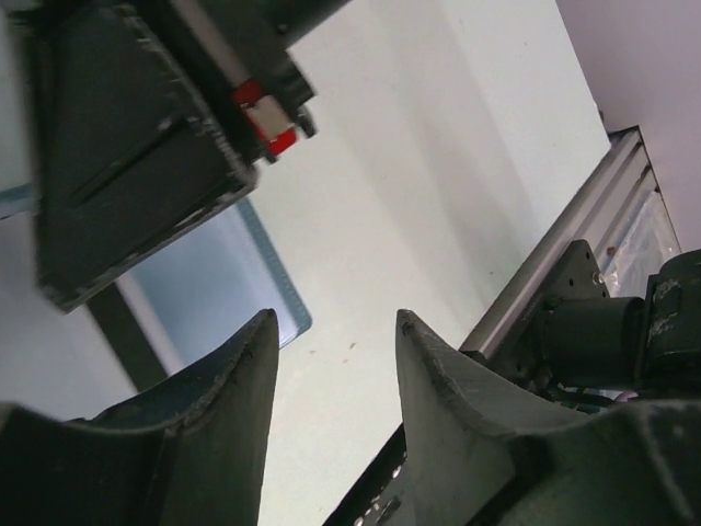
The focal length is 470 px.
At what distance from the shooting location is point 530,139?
38.4 centimetres

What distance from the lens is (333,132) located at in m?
0.255

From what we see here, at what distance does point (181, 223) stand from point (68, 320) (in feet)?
0.231

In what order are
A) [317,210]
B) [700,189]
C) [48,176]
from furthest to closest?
[700,189] > [317,210] > [48,176]

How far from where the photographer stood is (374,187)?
269 mm

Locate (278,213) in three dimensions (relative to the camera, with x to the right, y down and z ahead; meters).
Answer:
(-0.035, -0.024, 0.227)

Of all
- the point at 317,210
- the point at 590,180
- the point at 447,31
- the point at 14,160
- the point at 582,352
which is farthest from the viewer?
the point at 590,180

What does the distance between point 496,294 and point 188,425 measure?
29.5 centimetres

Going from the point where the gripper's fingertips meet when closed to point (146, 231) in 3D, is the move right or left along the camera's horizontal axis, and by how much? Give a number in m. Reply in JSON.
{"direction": "left", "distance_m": 0.050}

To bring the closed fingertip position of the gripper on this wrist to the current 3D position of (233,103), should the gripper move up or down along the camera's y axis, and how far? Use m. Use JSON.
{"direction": "up", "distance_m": 0.056}

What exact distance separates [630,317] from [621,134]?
32.0 cm

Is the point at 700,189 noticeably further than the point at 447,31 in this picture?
Yes

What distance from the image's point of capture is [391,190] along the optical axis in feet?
0.912

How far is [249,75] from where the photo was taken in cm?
10.7

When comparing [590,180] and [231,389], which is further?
[590,180]

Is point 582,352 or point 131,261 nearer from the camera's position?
point 131,261

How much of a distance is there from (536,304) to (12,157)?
12.53 inches

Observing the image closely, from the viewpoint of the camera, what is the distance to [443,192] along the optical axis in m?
0.307

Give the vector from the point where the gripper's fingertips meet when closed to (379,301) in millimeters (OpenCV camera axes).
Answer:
(21, 3, 112)

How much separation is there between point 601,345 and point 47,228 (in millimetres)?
304

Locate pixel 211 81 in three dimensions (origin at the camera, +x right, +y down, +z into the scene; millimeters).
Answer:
(-33, -42, 109)

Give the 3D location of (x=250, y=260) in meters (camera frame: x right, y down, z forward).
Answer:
(-0.044, -0.001, 0.206)

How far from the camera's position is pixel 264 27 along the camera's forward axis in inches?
4.10

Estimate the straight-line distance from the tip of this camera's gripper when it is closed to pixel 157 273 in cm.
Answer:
7.6

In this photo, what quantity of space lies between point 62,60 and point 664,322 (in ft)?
0.979

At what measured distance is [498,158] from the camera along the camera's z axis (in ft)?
1.155

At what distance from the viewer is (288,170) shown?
23.4 cm
